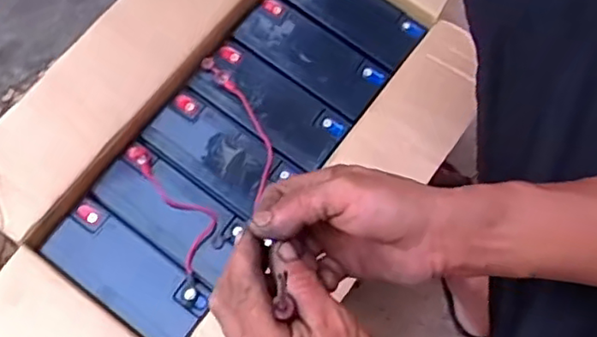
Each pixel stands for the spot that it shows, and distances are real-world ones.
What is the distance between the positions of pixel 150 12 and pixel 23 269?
287 mm

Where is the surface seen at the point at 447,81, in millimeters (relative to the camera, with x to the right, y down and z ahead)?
(155, -90, 660)

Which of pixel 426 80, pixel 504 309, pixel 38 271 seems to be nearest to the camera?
pixel 504 309

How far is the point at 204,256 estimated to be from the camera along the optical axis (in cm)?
63.5

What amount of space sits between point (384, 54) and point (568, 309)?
1.201ft

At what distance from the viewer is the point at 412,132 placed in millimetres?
654

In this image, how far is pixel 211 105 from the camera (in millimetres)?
690

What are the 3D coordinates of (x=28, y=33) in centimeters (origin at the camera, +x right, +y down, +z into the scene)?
(-38.4, -19.3, 89.8)

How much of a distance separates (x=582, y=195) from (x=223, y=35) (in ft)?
1.428

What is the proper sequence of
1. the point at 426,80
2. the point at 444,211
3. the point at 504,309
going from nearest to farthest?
the point at 444,211 → the point at 504,309 → the point at 426,80

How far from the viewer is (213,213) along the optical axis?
0.651 m

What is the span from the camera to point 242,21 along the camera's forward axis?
71.0cm

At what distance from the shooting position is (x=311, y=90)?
0.696 m

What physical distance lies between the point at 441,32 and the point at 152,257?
38.5 centimetres

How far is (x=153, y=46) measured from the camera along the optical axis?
26.15 inches

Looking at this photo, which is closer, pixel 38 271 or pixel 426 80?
pixel 38 271

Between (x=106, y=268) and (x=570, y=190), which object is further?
(x=106, y=268)

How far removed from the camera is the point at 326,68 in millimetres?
703

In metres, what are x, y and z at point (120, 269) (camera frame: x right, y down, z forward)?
(-0.177, 0.100, 0.624)

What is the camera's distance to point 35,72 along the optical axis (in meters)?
0.892

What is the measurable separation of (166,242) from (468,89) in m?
0.348

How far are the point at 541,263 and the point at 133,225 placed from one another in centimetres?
40.8

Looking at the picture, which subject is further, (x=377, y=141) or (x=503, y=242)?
(x=377, y=141)
